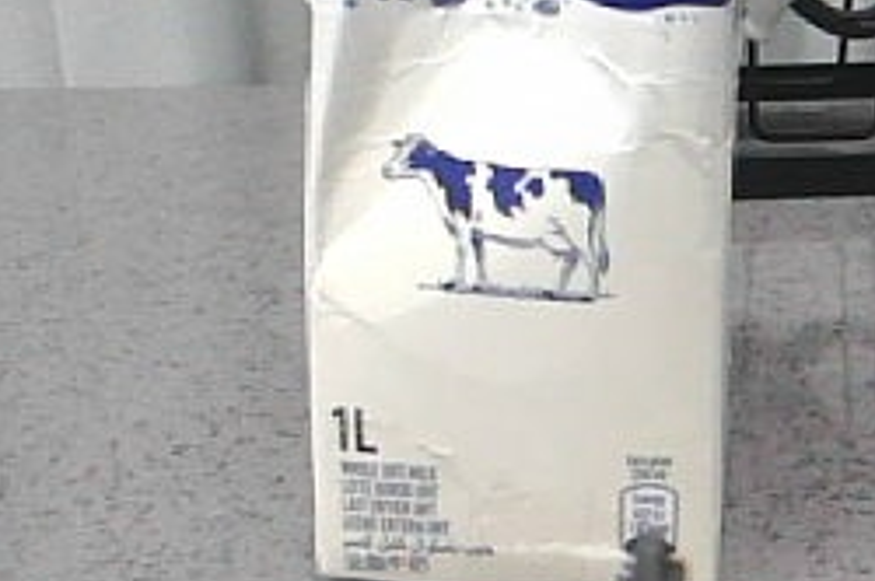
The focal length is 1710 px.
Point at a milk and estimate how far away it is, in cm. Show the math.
Position in the image: (526, 89)
Edge pixels: (309, 80), (736, 80)
Size in pixels = 736 - 309 = 427 px
Physical size ≈ 7.1 cm
Depth = focal length × physical size / size in pixels = 1710 × 7.1 / 427 = 28.4 cm
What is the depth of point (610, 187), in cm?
28.2
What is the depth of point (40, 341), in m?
0.446
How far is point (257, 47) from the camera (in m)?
0.722
